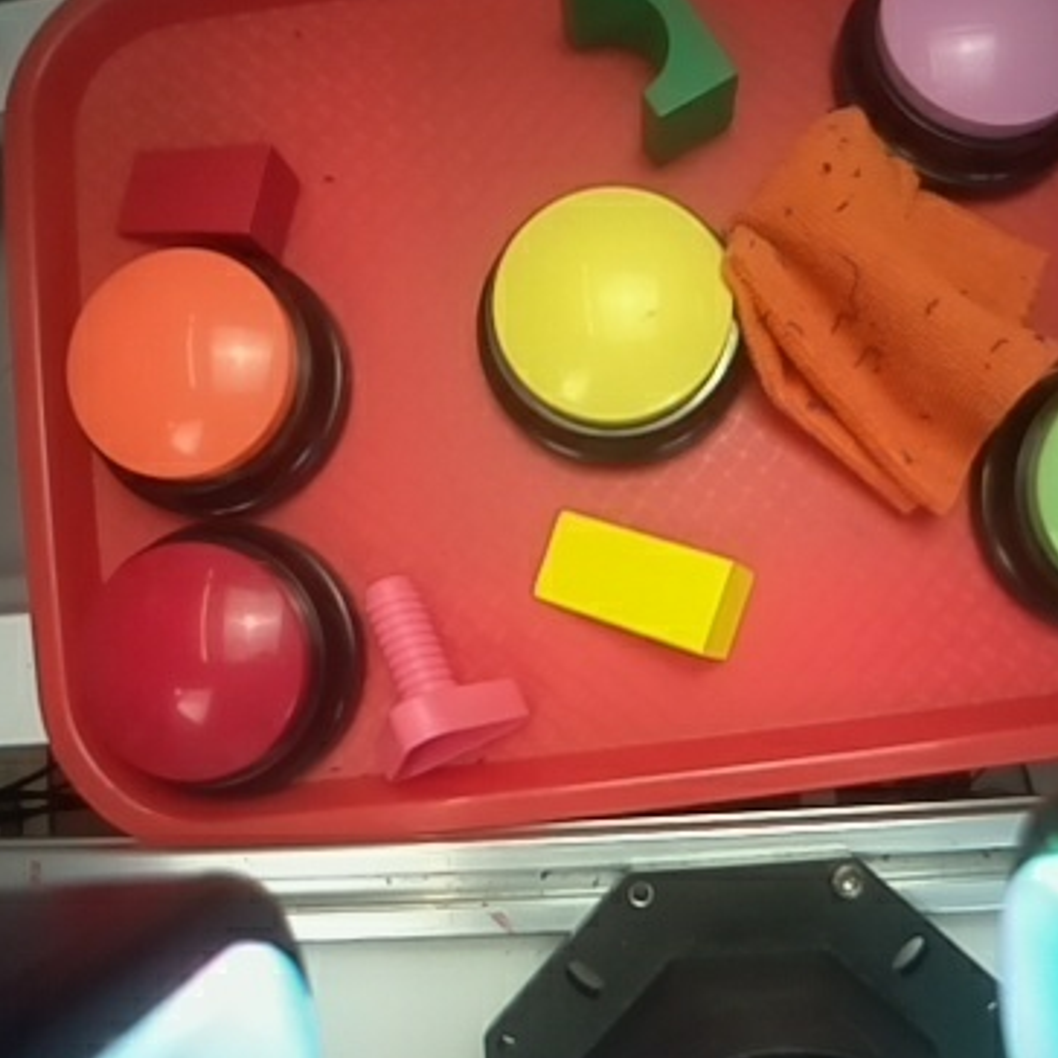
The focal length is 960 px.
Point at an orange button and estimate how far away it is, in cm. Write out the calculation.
Position in the image: (181, 361)
Endpoints: (98, 447), (263, 283)
Size in pixels = sqrt((263 - 98)^2 + (447 - 283)^2) = 233 px
Real size: about 6.8 cm
Distance from the camera = focal length * real size / size in pixels = 960 * 6.8 / 233 = 28.0 cm
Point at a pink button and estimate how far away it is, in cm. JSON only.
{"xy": [989, 27], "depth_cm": 28.0}
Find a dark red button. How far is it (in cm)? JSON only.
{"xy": [204, 649], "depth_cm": 27.5}
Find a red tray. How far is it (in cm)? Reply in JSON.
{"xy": [50, 405], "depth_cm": 29.5}
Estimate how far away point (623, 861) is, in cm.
29.7
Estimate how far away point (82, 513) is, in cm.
30.2
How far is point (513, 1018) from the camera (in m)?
0.274
